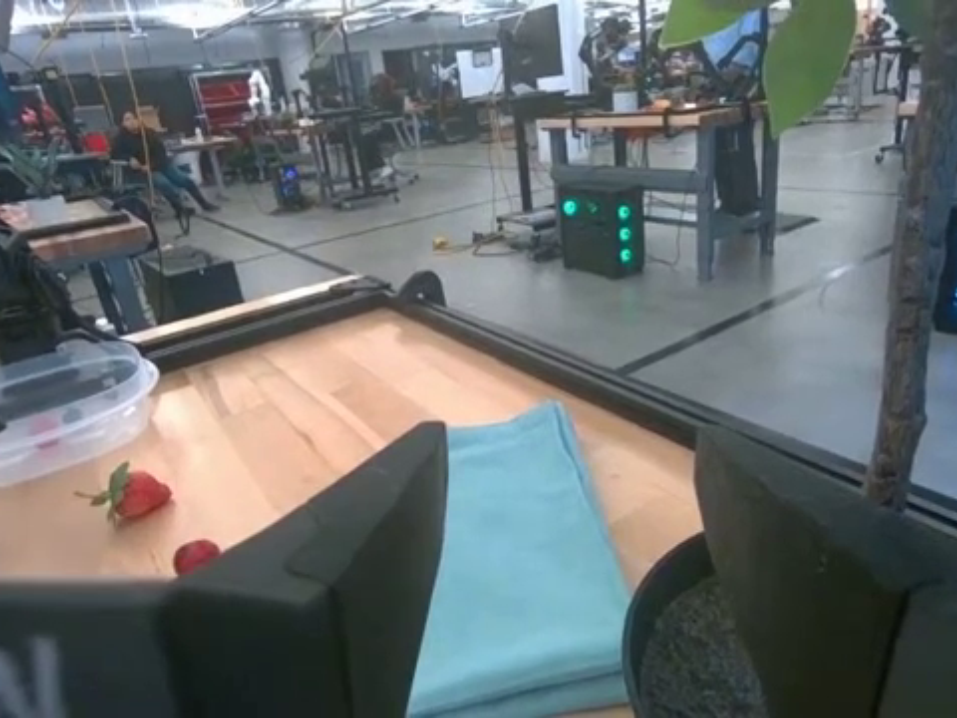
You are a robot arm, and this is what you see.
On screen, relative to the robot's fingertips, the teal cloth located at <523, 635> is lower.
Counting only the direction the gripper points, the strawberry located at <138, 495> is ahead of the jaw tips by 28.7 centimeters.
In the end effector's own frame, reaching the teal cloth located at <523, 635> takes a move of 0.5 centimeters left, 16.7 centimeters down and 13.7 centimeters forward.
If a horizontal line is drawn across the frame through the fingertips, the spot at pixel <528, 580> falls below it.
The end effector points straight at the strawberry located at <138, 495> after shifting 26.9 centimeters left and 18.9 centimeters down.
